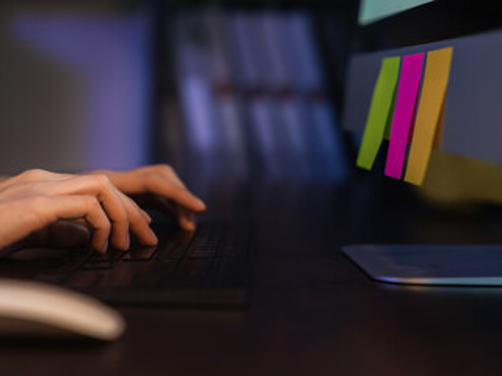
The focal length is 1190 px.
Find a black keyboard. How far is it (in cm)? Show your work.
Position in the image: (165, 268)
Edge pixels: (33, 278), (250, 260)
Size in pixels = √((250 - 33)² + (278 - 260)²) = 218 px
Physical size ≈ 11.5 cm
Distance = focal length × physical size / size in pixels = 1190 × 11.5 / 218 = 62.8 cm
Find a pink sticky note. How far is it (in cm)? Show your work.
Position in the image: (403, 113)
Edge pixels: (392, 176), (414, 54)
Size in pixels = √((414 - 392)² + (176 - 54)²) = 124 px
Physical size ≈ 7.0 cm
Distance = focal length × physical size / size in pixels = 1190 × 7.0 / 124 = 67.2 cm
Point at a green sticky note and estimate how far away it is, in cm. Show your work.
Position in the image: (378, 112)
Edge pixels: (364, 168), (394, 57)
Size in pixels = √((394 - 364)² + (168 - 57)²) = 115 px
Physical size ≈ 7.0 cm
Distance = focal length × physical size / size in pixels = 1190 × 7.0 / 115 = 72.4 cm
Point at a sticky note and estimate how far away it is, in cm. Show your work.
Position in the image: (429, 113)
Edge pixels: (414, 184), (443, 49)
Size in pixels = √((443 - 414)² + (184 - 49)²) = 138 px
Physical size ≈ 7.4 cm
Distance = focal length × physical size / size in pixels = 1190 × 7.4 / 138 = 63.8 cm
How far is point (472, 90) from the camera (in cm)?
61.8
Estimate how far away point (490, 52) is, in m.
0.61
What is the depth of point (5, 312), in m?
0.51
